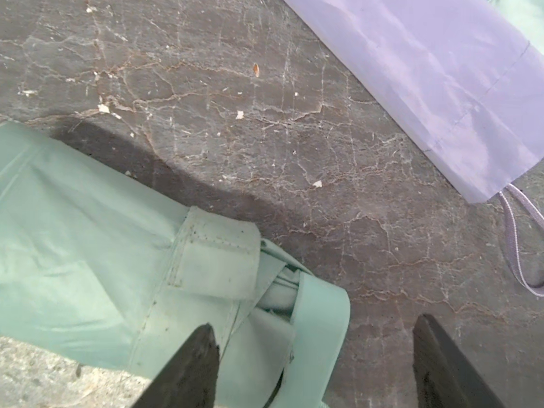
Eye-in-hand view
Q: Give the horizontal offset in the image from the fingertips to the sheathed mint umbrella at (24, 237). In centimetres, please. Roughly is fine. Count right as positive.
A: -9
Q: How much do I need to move up or down, in my own frame, to center the gripper on the sheathed mint umbrella at (24, 237), in centimetres? Roughly is fine. Positive means up.
A: 2
Q: What is the depth gap between the gripper fingertips and the sheathed mint umbrella at (24, 237), along the approach direction only, in centimetres? Roughly is fine.
A: 2
